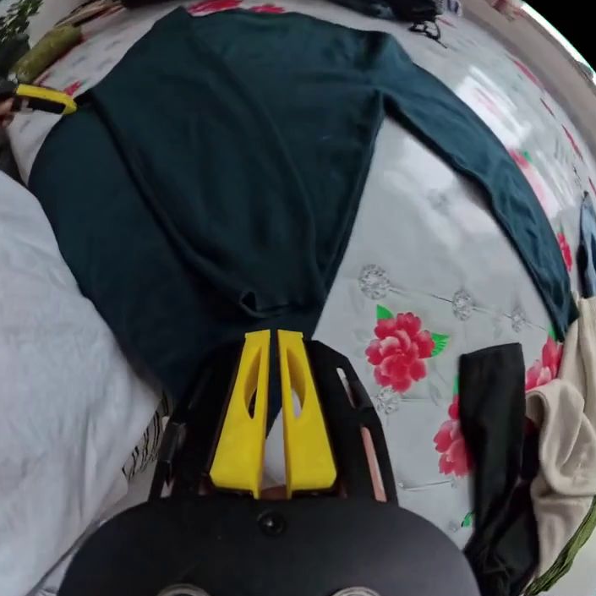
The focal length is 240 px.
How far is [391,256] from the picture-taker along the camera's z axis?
0.317m

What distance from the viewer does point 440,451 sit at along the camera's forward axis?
0.297 meters

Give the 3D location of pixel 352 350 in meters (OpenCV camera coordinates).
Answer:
(0.071, 0.065, 0.297)

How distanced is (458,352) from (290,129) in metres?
0.407

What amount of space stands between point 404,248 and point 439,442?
0.298 m

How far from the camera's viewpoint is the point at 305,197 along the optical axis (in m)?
0.309

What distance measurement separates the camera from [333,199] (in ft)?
1.025

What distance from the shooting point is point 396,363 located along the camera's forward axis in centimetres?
30.2

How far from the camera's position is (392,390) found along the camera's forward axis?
0.297 meters

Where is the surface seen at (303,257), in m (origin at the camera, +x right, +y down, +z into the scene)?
(0.007, -0.050, 0.295)

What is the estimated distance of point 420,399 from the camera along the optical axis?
0.987 ft

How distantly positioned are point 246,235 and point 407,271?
22.0 centimetres

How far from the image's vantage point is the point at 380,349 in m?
0.301

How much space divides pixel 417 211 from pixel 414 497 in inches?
17.75

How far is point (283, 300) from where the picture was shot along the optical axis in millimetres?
288

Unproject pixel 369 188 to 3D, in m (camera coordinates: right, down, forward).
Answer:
(0.105, -0.159, 0.326)

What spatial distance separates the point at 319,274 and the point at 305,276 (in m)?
0.018

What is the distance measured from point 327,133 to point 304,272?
222mm
